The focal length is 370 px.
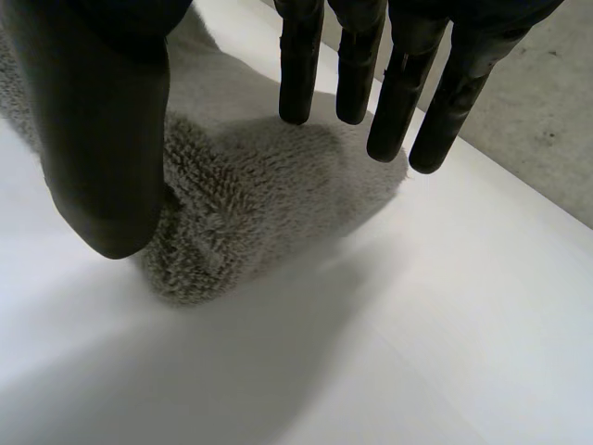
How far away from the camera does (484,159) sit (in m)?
0.578

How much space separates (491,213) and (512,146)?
21.0 centimetres

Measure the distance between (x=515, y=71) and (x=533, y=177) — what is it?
16.7cm

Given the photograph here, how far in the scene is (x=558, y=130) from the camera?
54.2cm

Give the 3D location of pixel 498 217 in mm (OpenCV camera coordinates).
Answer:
(251, -2, 443)

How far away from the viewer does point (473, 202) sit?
44.4cm

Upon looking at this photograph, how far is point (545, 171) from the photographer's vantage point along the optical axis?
564 millimetres

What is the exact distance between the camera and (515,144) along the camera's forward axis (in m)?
0.579

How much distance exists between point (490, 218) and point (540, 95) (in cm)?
25.7

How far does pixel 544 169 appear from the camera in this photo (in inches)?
22.20

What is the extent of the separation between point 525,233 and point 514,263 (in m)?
0.087

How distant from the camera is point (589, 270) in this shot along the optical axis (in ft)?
1.415

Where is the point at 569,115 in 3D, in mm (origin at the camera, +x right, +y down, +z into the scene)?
(405, -153, 530)

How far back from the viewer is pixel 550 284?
1.236ft

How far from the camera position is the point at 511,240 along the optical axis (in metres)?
0.414

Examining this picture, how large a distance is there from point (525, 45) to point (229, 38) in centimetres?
44.7

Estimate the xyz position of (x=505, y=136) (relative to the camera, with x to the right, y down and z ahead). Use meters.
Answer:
(0.343, -0.134, 0.585)

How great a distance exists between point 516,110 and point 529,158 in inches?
3.10
